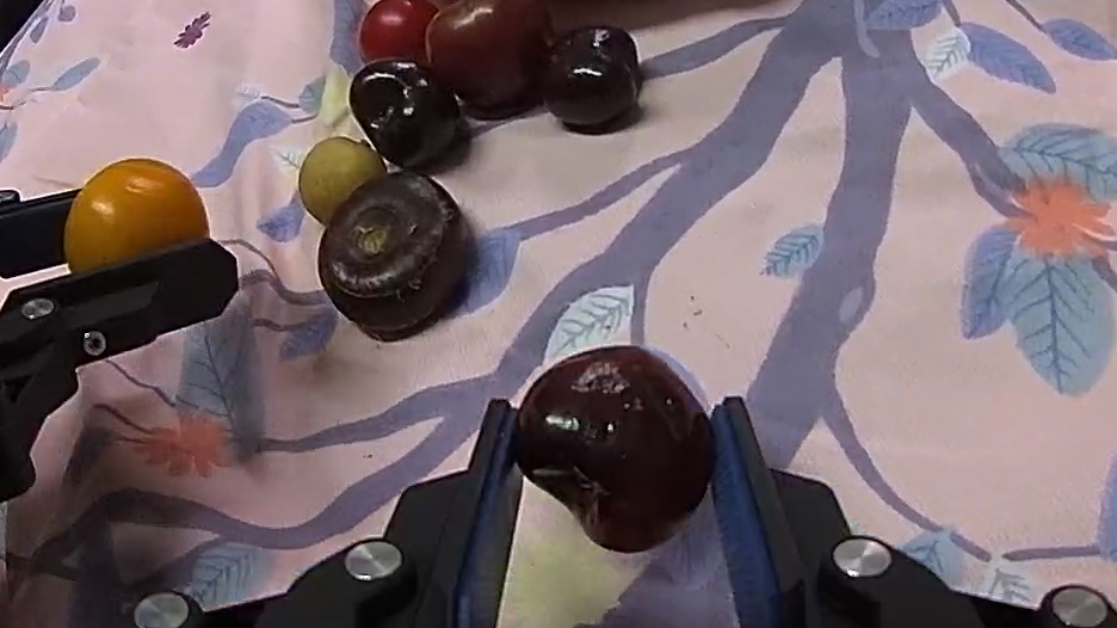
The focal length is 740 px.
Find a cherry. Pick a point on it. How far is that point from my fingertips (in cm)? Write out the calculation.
Where the fingertips would meet: at (626, 437), depth ≈ 12.9 cm
Cherry: at (617, 459), depth ≈ 10.2 cm
Ahead = object depth - fingertip depth = 10.2 - 12.9 = -2.7 cm
Right of the fingertips ≈ -0.2 cm
Down from the fingertips ≈ -0.4 cm
Distance = sqrt(ahead^2 + right^2 + down^2) = sqrt((-2.7)^2 + (-0.2)^2 + (-0.4)^2) = 2.7 cm
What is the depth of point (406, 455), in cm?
16.1
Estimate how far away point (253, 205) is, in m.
0.23
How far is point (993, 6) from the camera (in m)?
0.20
